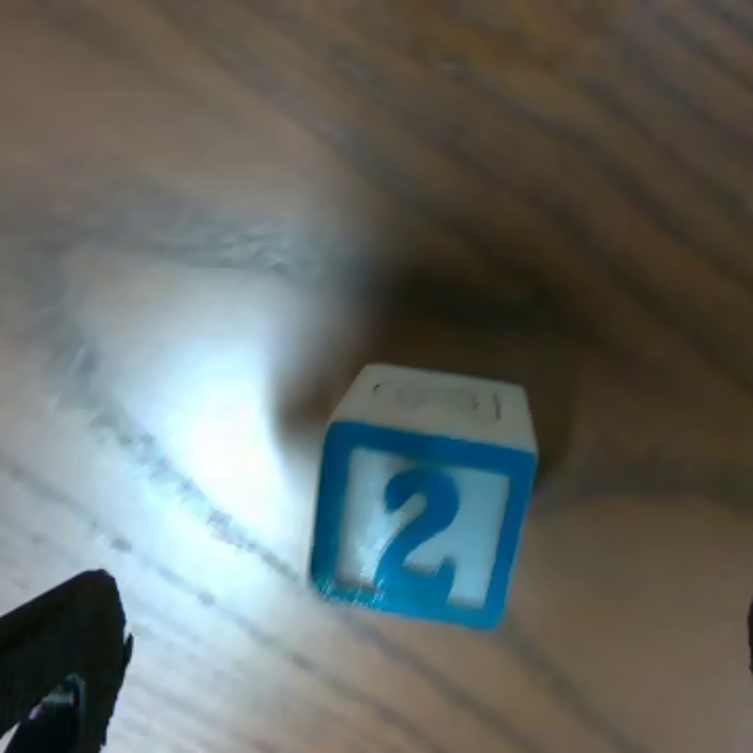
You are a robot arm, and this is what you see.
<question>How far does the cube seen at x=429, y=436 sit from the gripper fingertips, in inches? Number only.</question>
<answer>1.0</answer>
